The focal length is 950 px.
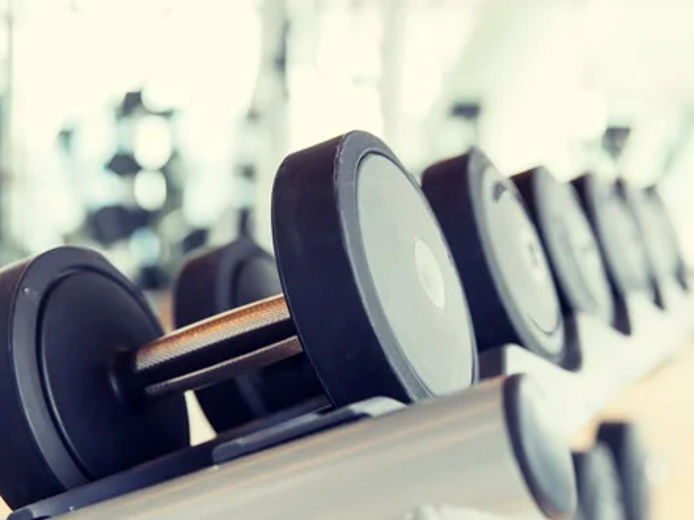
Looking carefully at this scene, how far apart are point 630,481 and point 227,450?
2.33 feet

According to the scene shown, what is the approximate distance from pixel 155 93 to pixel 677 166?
288 centimetres

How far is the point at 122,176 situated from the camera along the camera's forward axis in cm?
426

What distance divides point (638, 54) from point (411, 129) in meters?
3.47

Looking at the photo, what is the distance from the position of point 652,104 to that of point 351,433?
5846mm

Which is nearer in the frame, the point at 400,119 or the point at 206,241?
the point at 400,119

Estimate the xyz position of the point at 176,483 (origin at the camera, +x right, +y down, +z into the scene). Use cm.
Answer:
(-8, 10, 44)

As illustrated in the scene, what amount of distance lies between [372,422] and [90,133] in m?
3.88

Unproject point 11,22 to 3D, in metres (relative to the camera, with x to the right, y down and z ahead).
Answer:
(-1.26, -0.89, 3.57)

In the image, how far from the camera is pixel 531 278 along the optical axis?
2.53 ft

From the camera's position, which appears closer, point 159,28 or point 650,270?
point 650,270

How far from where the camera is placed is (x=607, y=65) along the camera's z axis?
6.36 metres

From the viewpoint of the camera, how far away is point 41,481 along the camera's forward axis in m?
0.58

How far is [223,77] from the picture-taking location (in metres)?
4.37

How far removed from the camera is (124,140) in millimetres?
4201

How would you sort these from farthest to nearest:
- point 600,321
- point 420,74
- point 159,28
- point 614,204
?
point 420,74, point 159,28, point 614,204, point 600,321

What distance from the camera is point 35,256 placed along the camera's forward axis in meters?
0.63

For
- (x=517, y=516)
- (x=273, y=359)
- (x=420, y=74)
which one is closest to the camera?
(x=517, y=516)

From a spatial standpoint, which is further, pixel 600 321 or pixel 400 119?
pixel 400 119

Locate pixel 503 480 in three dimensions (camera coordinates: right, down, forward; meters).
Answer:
(0.06, 0.09, 0.38)

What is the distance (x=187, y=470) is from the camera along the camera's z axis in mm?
591

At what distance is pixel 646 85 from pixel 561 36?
390 centimetres

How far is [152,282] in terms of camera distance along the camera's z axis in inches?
183
